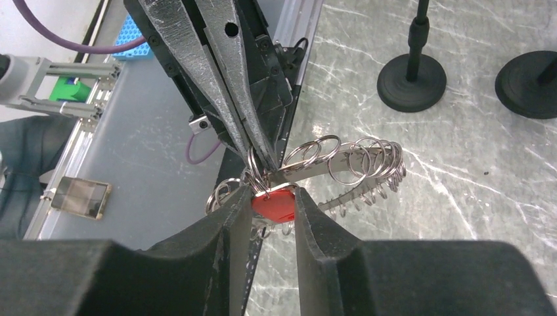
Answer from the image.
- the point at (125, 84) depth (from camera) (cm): 72.4
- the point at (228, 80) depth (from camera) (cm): 15.0
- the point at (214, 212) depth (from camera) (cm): 10.4
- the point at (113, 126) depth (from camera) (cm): 68.8
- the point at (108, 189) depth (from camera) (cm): 62.0
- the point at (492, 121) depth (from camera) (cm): 43.7
